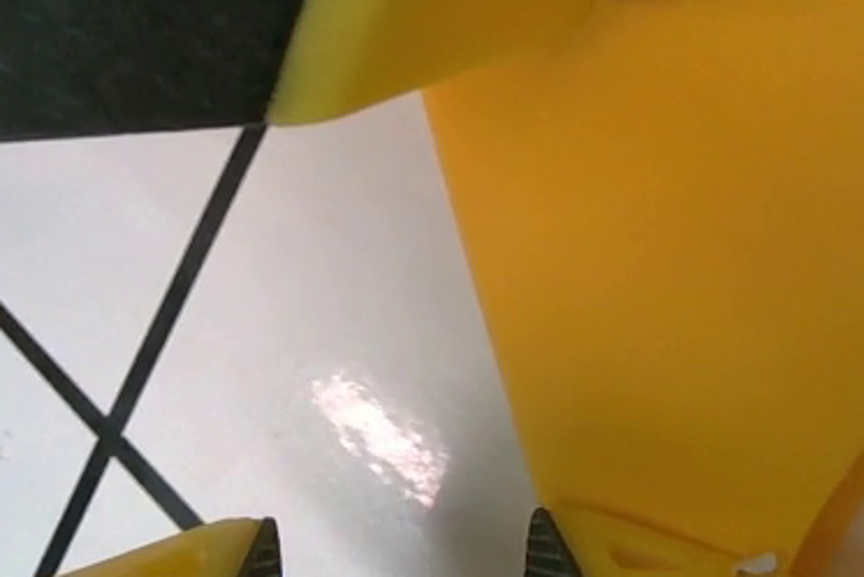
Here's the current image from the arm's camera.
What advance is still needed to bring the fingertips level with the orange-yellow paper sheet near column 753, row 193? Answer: 1.3 cm
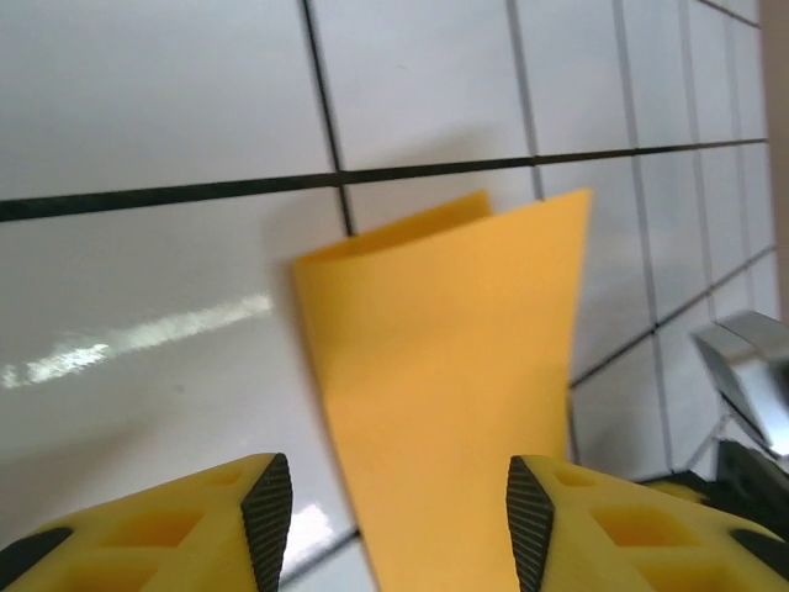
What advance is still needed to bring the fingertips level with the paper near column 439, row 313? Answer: 6.2 cm
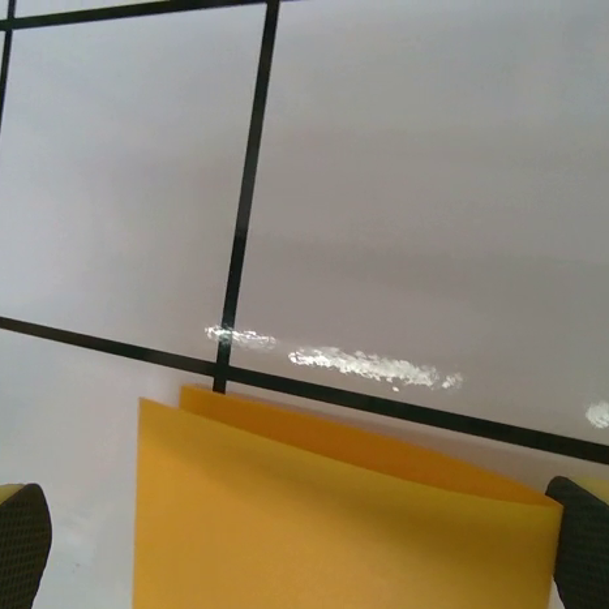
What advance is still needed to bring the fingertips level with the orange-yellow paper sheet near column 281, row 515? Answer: 2.3 cm
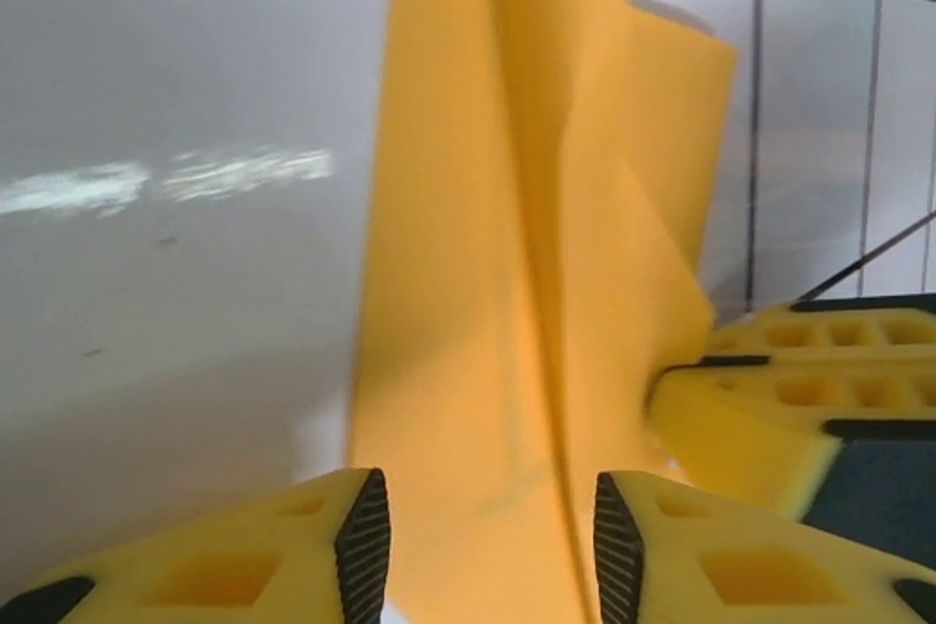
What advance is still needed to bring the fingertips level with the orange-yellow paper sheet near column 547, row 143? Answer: 4.7 cm
